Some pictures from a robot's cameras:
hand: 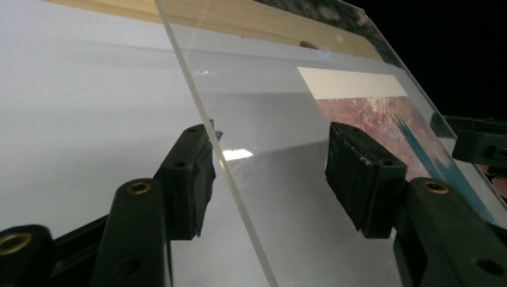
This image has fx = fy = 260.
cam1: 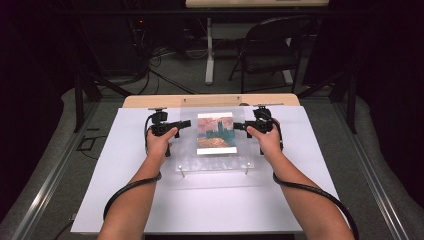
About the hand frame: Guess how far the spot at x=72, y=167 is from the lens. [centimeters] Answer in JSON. {"result_cm": 12.1}
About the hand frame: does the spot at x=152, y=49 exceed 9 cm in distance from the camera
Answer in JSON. {"result": true}
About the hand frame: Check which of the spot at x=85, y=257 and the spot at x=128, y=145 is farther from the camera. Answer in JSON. {"result": "spot at x=128, y=145"}
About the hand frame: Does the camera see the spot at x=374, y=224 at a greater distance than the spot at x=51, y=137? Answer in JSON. {"result": false}
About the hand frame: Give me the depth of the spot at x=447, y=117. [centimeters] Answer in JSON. {"result_cm": 24.4}
